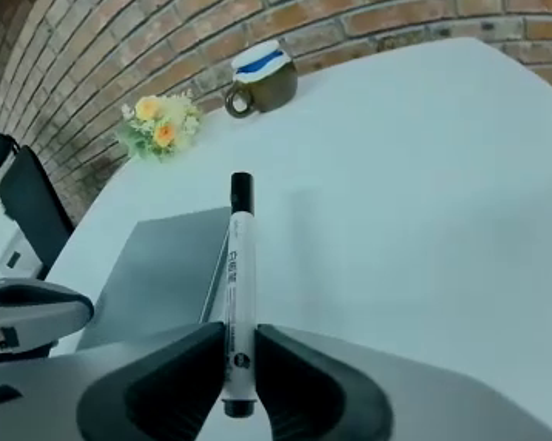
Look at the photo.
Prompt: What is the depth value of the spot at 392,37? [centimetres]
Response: roughly 38.3 centimetres

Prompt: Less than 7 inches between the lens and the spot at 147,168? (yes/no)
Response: no

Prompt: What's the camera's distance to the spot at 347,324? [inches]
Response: roughly 5.1 inches

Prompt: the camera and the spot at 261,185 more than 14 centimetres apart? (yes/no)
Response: yes

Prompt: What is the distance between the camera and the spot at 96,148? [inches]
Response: roughly 29.0 inches

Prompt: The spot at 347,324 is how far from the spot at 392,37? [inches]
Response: roughly 21.2 inches

